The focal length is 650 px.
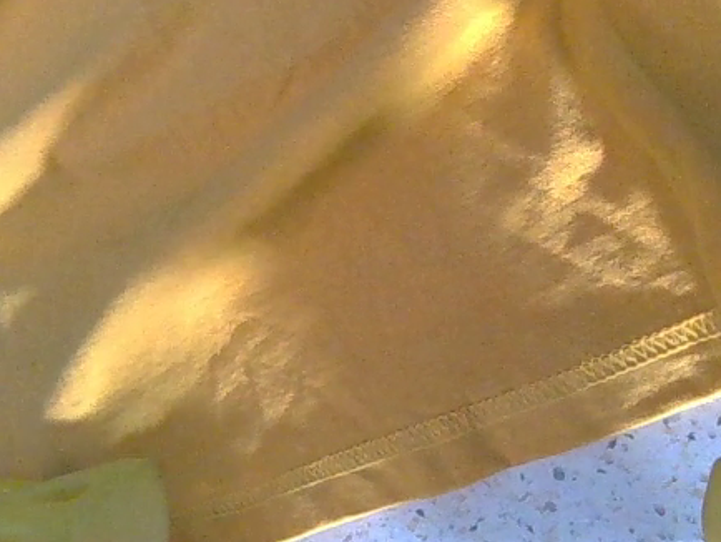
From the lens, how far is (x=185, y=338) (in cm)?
24.0

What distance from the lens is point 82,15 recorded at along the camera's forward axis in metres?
0.257

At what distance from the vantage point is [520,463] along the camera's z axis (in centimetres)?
18.8

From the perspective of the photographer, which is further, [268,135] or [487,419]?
[268,135]

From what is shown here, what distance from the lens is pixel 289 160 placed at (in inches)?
8.56

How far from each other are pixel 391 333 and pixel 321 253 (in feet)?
0.115

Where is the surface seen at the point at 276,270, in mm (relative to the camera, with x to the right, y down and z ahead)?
(-28, 0, 222)

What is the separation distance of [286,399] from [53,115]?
148mm

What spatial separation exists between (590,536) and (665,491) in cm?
2.5

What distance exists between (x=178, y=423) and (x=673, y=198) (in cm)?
18.4

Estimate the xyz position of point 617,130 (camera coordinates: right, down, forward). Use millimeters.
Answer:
(69, -38, 168)

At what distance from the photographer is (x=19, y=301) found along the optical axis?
0.282 m

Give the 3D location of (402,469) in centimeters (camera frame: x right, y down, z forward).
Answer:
(1.3, 6.2, 20.5)

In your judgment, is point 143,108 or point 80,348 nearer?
point 143,108

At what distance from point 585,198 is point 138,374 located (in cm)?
17.4

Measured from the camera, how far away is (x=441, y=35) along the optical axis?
18.9 cm

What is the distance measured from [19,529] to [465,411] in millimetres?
136

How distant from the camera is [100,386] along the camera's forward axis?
0.262 metres

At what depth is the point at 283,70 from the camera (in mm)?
217

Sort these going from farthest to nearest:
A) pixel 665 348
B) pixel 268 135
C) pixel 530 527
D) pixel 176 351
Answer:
pixel 176 351 > pixel 268 135 > pixel 530 527 > pixel 665 348

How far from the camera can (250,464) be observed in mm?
231

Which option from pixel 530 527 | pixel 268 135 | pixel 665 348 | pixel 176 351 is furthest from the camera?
pixel 176 351

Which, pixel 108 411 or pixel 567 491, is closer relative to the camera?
pixel 567 491
